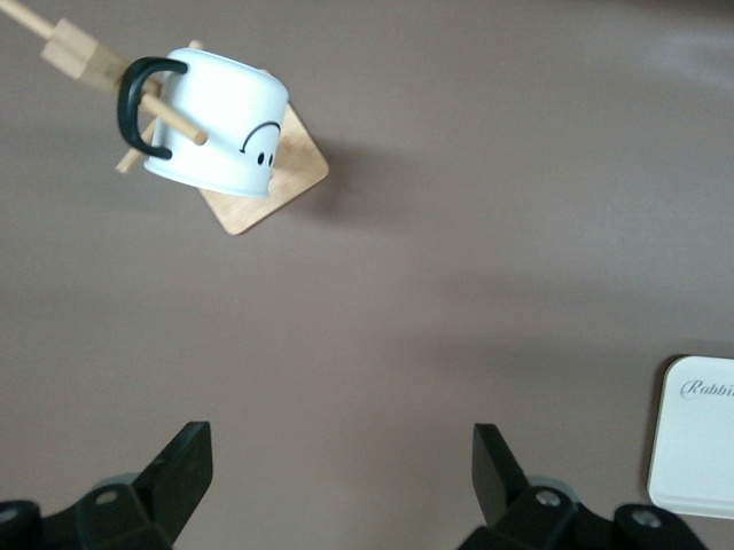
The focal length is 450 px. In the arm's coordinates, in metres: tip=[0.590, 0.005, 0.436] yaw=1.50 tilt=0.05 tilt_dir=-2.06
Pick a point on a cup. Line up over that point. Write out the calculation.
Cup: at (233, 100)
Going straight down, the gripper lands at: (378, 304)
Gap right in the image ≈ -0.086 m
Gap up in the image ≈ 0.174 m
Image right, in the arm's axes = (cos(yaw), sin(yaw)) = (cos(1.50), sin(1.50)) = (0.071, 0.997)
Image up, in the arm's axes = (-sin(yaw), cos(yaw)) = (-0.997, 0.071)
Move = gap right · image right + gap up · image up = -0.086 · (0.071, 0.997) + 0.174 · (-0.997, 0.071) = (-0.180, -0.073) m
New position = tip + move = (0.590, 0.005) + (-0.180, -0.073) = (0.410, -0.068) m
Length of the move = √((-0.180)² + (-0.073)²) = 0.194 m
Lined up before moving (within 0.02 m)? 0.194 ≥ 0.02, so no
